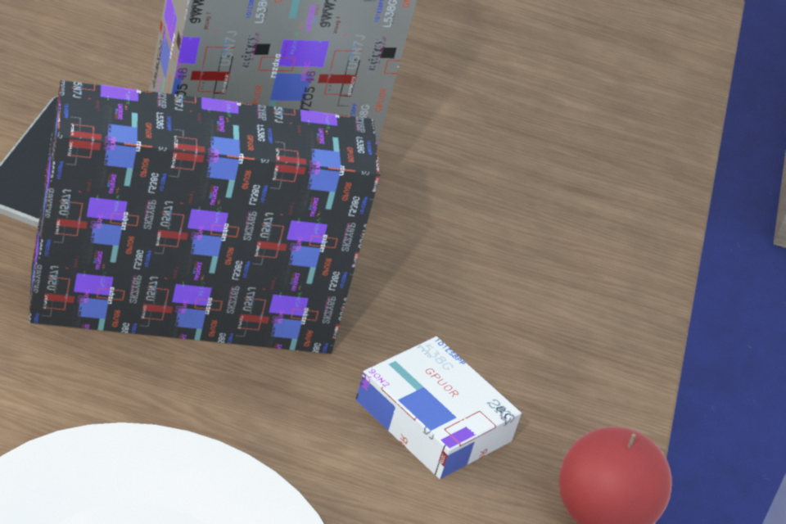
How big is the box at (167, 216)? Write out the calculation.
Real size ~ 20.9 cm
Endpoints: (42, 201), (362, 240)
Size in the image = sqrt((362 - 42)**2 + (240 - 201)**2) = 322 px
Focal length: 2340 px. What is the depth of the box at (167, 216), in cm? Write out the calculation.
Depth = focal length * real size / size in the image = 2340 * 20.9 / 322 = 151.9 cm
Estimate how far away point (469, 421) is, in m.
1.540
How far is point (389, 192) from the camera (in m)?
1.751
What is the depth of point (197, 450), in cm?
147.9
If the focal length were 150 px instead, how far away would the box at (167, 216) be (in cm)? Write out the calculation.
Depth = focal length * real size / size in the image = 150 * 20.9 / 322 = 9.7 cm
